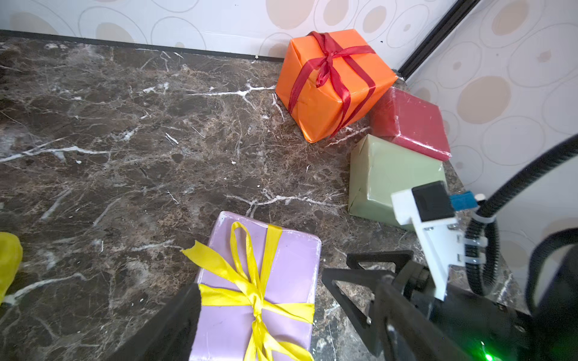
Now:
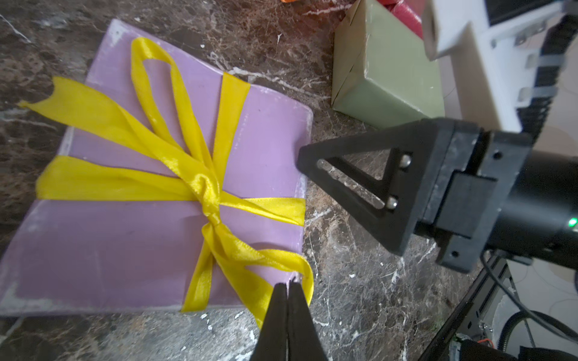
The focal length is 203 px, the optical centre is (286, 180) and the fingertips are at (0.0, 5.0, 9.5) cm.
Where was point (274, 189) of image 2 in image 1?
[294, 297]
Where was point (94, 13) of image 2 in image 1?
[205, 180]
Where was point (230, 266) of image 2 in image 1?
[263, 349]
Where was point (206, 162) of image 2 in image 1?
[257, 284]
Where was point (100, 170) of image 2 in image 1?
[211, 289]
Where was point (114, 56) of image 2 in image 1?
[220, 230]
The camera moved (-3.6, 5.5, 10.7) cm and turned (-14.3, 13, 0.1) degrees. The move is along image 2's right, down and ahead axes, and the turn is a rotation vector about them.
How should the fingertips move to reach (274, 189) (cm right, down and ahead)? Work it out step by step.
In image 1: (294, 297)
Lens distortion: small, but non-square pixels can throw off triangulation
Estimated depth ≈ 12.8 cm
Right of the camera = (x − centre x) × depth / focal length = (274 − 286) × 12.8 / 203 = -0.8 cm
Down from the camera = (y − centre y) × depth / focal length = (189 − 180) × 12.8 / 203 = 0.6 cm
From the fingertips = (right, down, depth) − fingertips = (-0.8, 0.6, 12.8) − (0.0, 5.0, 9.5) = (-0.8, -4.4, 3.3) cm
Between the fingers? no
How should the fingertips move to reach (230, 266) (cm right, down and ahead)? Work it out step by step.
In image 1: (263, 349)
Lens distortion: small, but non-square pixels can throw off triangulation
Estimated depth ≈ 9.9 cm
Right of the camera ≈ -2.7 cm
Down from the camera ≈ 3.9 cm
From the fingertips = (right, down, depth) − fingertips = (-2.7, 3.9, 9.9) − (0.0, 5.0, 9.5) = (-2.7, -1.1, 0.4) cm
Between the fingers? maybe
